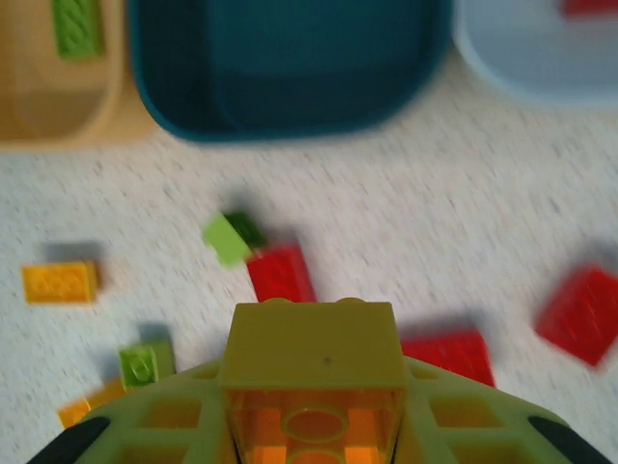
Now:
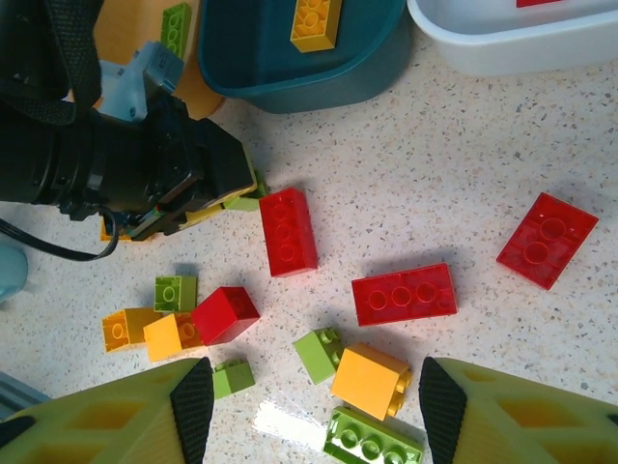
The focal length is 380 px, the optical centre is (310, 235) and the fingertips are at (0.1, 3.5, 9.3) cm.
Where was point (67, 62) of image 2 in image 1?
out of view
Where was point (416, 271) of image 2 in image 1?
[445, 338]
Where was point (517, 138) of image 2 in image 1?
[555, 190]
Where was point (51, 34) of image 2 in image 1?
out of view
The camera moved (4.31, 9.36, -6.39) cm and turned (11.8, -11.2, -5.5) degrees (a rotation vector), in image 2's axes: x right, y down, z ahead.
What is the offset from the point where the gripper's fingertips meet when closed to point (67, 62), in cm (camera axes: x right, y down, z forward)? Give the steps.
Match in image 1: out of view, so can't triangulate
Estimated depth ≈ 15.6 cm
Right of the camera ≈ -10.2 cm
Down from the camera ≈ -7.2 cm
Offset = (right, down, depth) − fingertips = (-10.2, -7.2, 15.6) − (0.1, 3.5, 9.3) = (-10.3, -10.7, 6.3) cm
Would closing now pinch that exact spot? no
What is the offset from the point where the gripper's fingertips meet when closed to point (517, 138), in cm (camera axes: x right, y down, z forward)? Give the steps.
Match in image 1: (555, 190)
Lens distortion: small
With the camera's turn undone = (555, 190) rotated by (-11.8, 11.2, 5.5) degrees = (678, 300)
Disparity in y = 300 − 138 = 162 px
Pixels from centre = 300 − 235 = 65 px
Depth = (focal length × move down − pixels from centre × move ahead) / disparity = (380 × 9.36 − 65 × (-6.39)) / 162 = (3556.8 − (-415.35)) / 162 = 3972.15 / 162 = 24.5 cm
Right of the camera ≈ 13.5 cm
Down from the camera ≈ -6.4 cm
Offset = (right, down, depth) − fingertips = (13.5, -6.4, 24.5) − (0.1, 3.5, 9.3) = (13.4, -9.9, 15.2) cm
Would closing now pinch that exact spot? no
